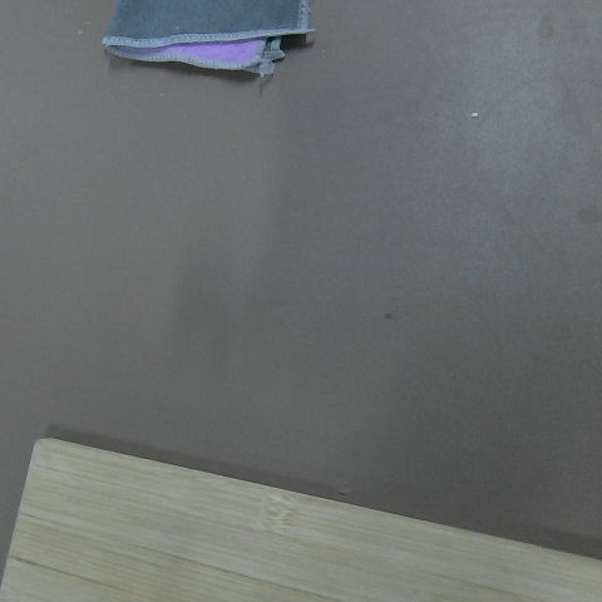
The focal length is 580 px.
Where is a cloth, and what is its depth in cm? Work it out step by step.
Position in the image: (213, 34)
Edge pixels: (105, 36), (280, 36)
Apparent size = 280 - 105 = 175 px
Physical size ≈ 11.5 cm
Distance = focal length · physical size / apparent size = 580 · 11.5 / 175 = 38.1 cm
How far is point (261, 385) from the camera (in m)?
0.323
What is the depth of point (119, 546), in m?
0.305
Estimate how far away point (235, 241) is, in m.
0.345
